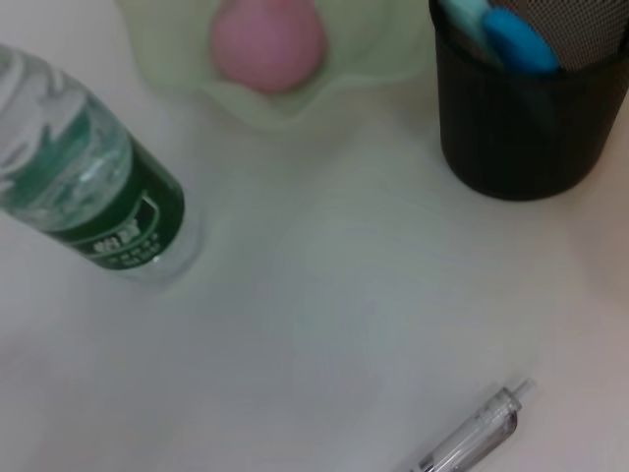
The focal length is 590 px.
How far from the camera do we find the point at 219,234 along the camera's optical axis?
0.326m

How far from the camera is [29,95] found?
0.708ft

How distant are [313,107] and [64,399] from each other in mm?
206

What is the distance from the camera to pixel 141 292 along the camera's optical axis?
0.322 meters

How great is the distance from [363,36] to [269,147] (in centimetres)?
8.8

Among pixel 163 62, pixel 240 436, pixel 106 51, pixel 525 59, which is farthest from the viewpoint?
pixel 106 51

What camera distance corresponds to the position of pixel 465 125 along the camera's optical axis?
0.857ft

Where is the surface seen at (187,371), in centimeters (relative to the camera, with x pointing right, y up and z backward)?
(-6.7, -6.7, -29.7)

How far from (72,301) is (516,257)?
23.5 centimetres

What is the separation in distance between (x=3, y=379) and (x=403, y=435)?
0.697 feet

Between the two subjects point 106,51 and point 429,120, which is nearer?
point 429,120

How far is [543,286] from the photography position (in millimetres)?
275

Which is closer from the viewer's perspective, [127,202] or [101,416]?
[127,202]

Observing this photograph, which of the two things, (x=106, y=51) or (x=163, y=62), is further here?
(x=106, y=51)

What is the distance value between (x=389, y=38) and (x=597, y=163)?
0.138 meters

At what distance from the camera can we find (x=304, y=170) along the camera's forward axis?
1.087 ft

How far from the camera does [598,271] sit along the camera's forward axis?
0.894ft

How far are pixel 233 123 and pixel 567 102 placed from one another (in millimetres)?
196

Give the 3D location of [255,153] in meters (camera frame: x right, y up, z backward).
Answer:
(-0.038, 0.048, -0.343)

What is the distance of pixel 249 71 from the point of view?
32.3 centimetres

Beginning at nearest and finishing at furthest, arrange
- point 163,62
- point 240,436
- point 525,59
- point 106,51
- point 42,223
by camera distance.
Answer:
1. point 525,59
2. point 42,223
3. point 240,436
4. point 163,62
5. point 106,51

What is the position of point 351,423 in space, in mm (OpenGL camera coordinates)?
(14, -84, -270)

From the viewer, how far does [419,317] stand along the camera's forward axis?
28.2cm
